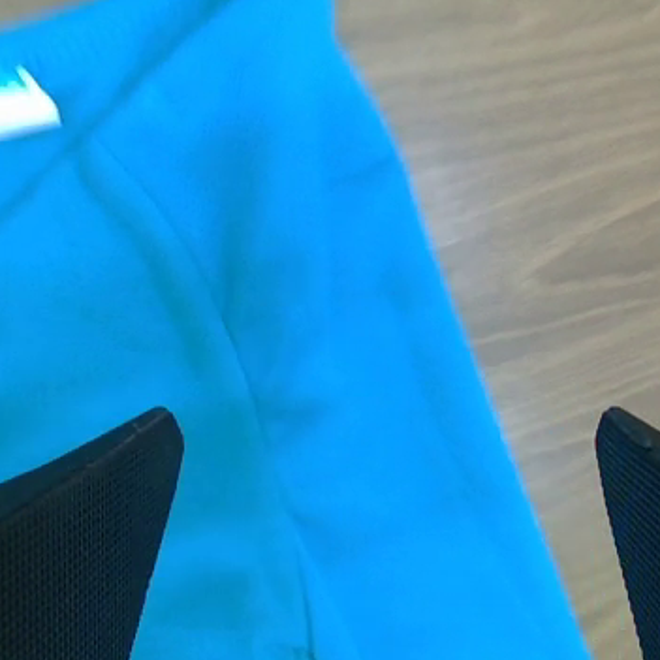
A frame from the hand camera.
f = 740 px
Does the extended centerline of the gripper come within 5 cm of the point at (145,12)?
=> nope
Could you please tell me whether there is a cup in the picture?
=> No, there is no cup in view.
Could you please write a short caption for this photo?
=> A bright blue piece of fabric lies on a wood-grain surface in front of a dark gripper.
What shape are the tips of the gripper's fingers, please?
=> Tapered with rounded ends
